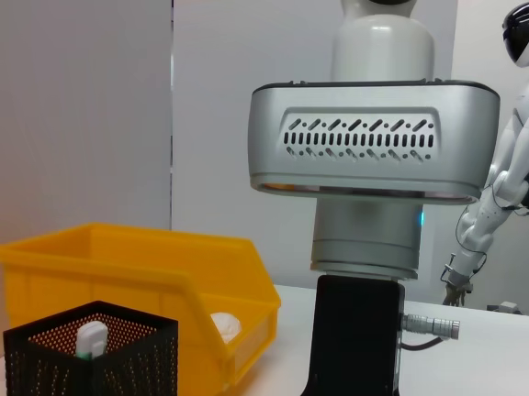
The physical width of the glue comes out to 0.015m.
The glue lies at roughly 0.294m from the camera.
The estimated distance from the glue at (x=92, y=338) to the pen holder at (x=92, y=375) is 0.019m.
